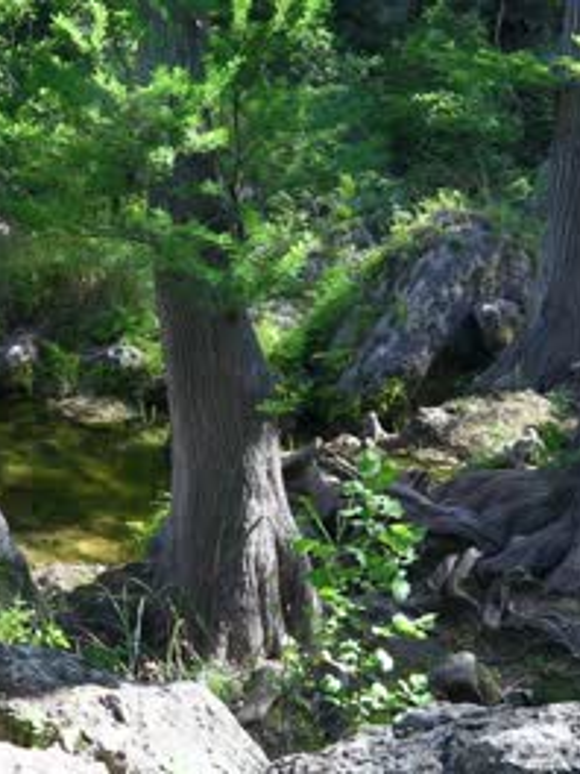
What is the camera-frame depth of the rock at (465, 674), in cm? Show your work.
Edges: (429, 682), (499, 682)
Real span across the view ≈ 30.8 cm
Span in pixels = 499 - 429 = 70 px
Focal length ≈ 1630 px
Depth = focal length × real span / span in pixels = 1630 × 30.8 / 70 = 717.2 cm
